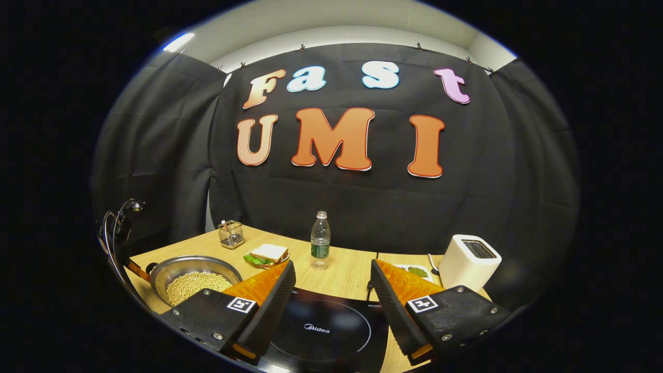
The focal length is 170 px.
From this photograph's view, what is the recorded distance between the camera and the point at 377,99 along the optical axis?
1.980 ft

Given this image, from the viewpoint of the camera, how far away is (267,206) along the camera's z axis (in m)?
0.800

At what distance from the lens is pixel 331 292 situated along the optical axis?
0.385m

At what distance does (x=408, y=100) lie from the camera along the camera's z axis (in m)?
0.569

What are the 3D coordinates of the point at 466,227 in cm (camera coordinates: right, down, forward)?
(62.9, 19.8, 56.4)

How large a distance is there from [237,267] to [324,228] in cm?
35.6

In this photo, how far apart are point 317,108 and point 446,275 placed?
0.898 meters

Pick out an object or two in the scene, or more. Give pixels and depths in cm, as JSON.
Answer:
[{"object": "wooden table", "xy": [342, 269], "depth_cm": 51.2}]

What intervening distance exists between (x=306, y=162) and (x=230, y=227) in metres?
0.461

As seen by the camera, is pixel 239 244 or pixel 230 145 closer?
pixel 239 244

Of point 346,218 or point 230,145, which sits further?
point 230,145

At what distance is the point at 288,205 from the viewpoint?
0.767 metres

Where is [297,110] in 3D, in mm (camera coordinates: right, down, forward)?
(-169, -435, 699)

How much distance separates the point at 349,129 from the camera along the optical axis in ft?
2.127

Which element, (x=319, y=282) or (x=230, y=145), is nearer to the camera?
(x=319, y=282)

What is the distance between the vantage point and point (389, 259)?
56.8cm

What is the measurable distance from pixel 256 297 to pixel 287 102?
0.878 metres

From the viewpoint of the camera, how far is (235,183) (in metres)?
0.839
